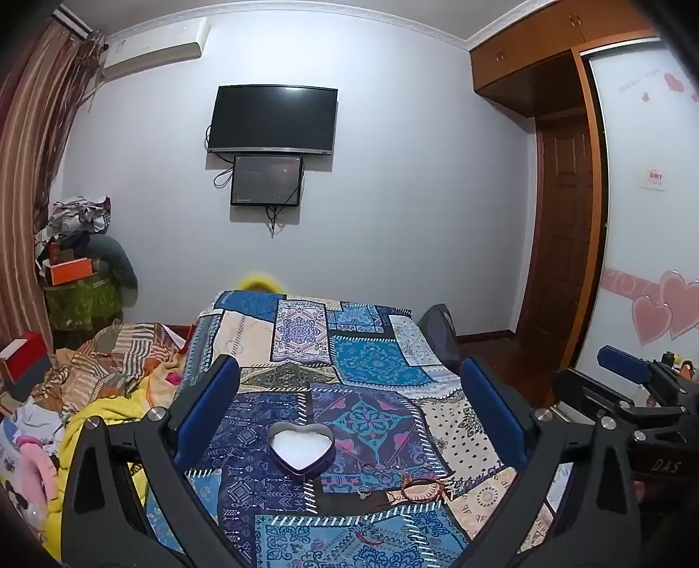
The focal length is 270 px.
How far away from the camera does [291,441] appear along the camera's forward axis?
338 mm

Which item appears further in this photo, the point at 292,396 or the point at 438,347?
the point at 438,347

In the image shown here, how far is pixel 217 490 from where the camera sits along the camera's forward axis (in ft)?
0.775

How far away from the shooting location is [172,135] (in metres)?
1.205

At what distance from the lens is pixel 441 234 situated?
1754mm

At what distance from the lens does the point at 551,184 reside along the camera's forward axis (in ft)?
5.229

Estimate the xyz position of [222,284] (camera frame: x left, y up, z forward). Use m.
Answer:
(0.787, -0.017, 1.511)

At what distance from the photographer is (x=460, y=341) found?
2.006 m

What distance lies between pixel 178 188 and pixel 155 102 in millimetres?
686

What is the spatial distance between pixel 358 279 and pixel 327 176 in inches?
26.20

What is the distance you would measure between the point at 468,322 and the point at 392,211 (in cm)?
109.1

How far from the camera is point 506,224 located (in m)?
1.868

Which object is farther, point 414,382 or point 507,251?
point 507,251

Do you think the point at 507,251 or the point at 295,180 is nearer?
the point at 295,180

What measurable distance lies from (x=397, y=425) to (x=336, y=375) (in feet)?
0.712

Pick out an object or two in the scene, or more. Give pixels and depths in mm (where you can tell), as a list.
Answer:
- wall TV (273, 120): 1280 mm
- ring (364, 492)
- heart-shaped tin (302, 450): 320 mm
- patchwork bedspread (376, 363): 749 mm
- thin red string (369, 538)
- red-brown cord bracelet (420, 488)

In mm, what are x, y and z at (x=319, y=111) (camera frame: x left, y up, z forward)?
(180, 987, 1322)

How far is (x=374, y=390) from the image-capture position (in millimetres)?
551
